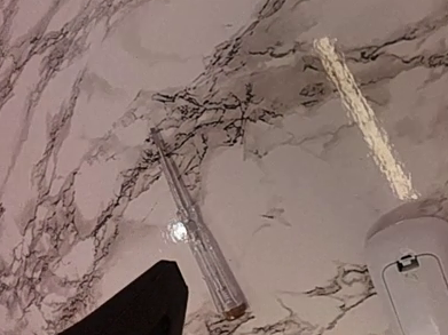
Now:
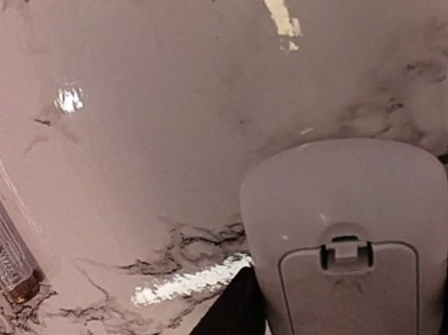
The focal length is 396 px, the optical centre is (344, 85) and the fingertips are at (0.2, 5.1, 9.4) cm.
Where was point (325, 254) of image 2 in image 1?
[400, 265]
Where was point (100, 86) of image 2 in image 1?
[304, 198]
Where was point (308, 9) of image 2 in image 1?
[402, 160]
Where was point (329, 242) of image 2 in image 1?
[400, 259]
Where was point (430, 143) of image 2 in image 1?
out of view
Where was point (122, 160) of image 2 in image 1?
[314, 233]
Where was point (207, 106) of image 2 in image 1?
[360, 205]
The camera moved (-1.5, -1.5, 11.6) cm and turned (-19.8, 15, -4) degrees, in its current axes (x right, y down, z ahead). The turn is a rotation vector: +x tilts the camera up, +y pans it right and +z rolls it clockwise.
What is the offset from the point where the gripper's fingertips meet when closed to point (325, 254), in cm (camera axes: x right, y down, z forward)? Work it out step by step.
In image 1: (400, 265)
Lens distortion: too large to triangulate
Depth by eye ≈ 7.7 cm
Right of the camera ≈ -0.4 cm
Down from the camera ≈ 3.5 cm
Offset = (right, down, depth) - fingertips = (-0.4, 3.5, 7.7) - (0.2, 5.1, 9.4) = (-0.6, -1.6, -1.7) cm
Would closing now pinch that exact spot? no
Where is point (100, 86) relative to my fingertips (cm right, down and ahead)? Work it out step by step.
In image 1: (304, 198)
Lens distortion: too large to triangulate
Depth by eye ≈ 8.7 cm
Right of the camera ≈ -6.2 cm
Down from the camera ≈ 0.0 cm
Offset = (right, down, depth) - fingertips = (-6.2, 0.0, 8.7) - (0.2, 5.1, 9.4) = (-6.4, -5.1, -0.7) cm
Would closing now pinch that exact spot? no
